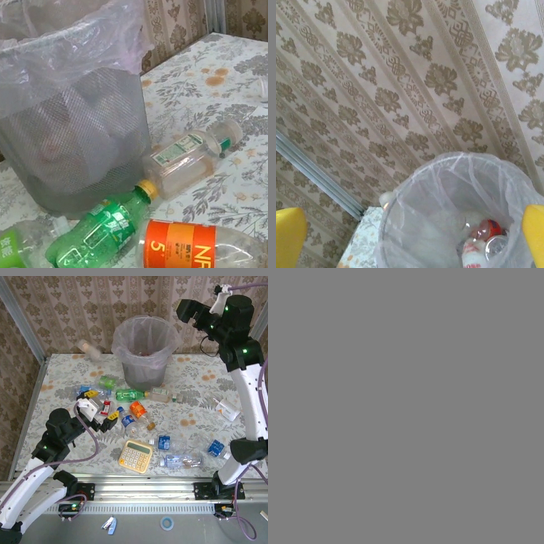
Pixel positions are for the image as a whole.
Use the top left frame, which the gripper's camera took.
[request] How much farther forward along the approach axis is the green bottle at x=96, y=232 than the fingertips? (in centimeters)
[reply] 20.9 cm
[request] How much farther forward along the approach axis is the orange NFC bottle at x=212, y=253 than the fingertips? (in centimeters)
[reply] 16.2 cm
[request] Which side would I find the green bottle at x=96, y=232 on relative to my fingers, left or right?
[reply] left
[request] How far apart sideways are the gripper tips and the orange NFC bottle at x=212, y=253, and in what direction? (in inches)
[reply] 3.0 in right
